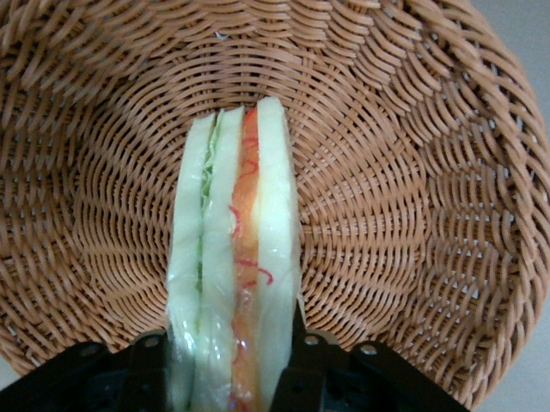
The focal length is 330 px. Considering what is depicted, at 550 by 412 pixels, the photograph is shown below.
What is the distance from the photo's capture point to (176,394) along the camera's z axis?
109mm

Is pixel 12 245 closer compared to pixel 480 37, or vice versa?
pixel 480 37

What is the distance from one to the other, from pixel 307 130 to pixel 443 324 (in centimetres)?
12.9

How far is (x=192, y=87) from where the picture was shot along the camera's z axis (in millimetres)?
181

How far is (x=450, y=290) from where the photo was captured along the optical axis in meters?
0.178

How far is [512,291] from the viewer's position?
15.0 cm

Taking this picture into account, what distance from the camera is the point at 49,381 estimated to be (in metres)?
0.096

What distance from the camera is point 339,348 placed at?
11.5 centimetres

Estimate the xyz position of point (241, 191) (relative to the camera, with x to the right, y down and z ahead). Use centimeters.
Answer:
(-1.4, -0.7, 13.3)

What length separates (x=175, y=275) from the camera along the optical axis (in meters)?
0.125

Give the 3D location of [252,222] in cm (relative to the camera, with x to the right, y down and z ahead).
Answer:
(-1.0, 0.5, 12.7)

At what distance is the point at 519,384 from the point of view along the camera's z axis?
0.747ft

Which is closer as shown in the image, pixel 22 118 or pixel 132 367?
pixel 132 367

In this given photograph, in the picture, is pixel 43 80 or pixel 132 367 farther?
pixel 43 80

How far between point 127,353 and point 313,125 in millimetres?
134

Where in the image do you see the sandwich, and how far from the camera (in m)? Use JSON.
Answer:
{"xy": [233, 249], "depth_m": 0.123}

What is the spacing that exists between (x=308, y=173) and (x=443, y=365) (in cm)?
12.4

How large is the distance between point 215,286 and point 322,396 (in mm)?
52
